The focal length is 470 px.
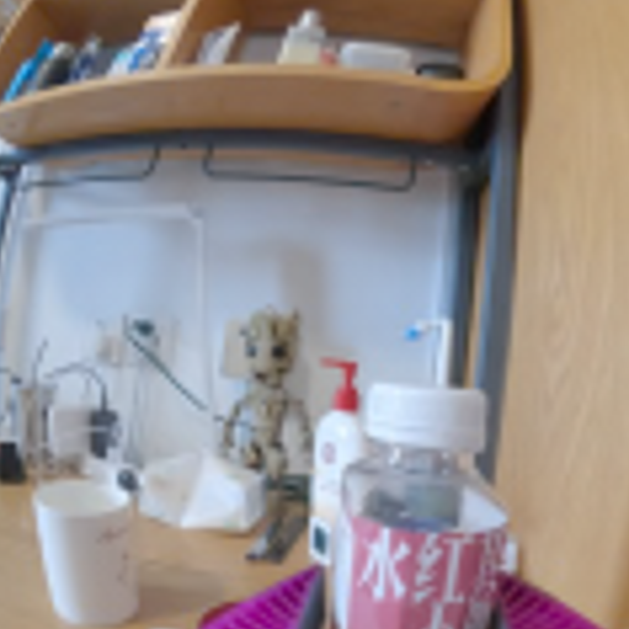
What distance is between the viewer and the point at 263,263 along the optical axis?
71.4cm

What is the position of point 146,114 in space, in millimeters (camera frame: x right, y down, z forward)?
(-243, -285, 580)

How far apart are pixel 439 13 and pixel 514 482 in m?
0.723

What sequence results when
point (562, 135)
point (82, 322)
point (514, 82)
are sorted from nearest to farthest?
point (562, 135) → point (514, 82) → point (82, 322)

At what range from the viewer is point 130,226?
2.403 ft

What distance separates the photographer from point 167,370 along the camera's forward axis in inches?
27.63

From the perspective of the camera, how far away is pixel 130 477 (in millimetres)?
530

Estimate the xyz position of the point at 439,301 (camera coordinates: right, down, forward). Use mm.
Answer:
(187, -23, 687)

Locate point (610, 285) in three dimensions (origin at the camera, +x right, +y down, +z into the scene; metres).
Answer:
(0.207, -0.028, 0.285)

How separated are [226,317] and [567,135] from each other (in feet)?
1.725

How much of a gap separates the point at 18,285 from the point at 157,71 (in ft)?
1.617

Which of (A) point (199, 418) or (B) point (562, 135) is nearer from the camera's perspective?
(B) point (562, 135)

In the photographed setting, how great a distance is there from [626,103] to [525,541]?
0.390 meters

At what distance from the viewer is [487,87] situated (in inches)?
18.18

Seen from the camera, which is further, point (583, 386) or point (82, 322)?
point (82, 322)

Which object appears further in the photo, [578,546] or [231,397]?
[231,397]

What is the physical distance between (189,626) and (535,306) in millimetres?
414

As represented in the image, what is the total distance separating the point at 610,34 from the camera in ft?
0.923

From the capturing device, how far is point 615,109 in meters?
0.284

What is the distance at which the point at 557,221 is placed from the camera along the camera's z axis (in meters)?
0.389

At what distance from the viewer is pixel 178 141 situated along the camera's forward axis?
24.57 inches

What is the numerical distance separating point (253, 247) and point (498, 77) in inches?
16.87

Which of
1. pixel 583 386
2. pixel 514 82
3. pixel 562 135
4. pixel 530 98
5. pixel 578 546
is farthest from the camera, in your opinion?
pixel 514 82
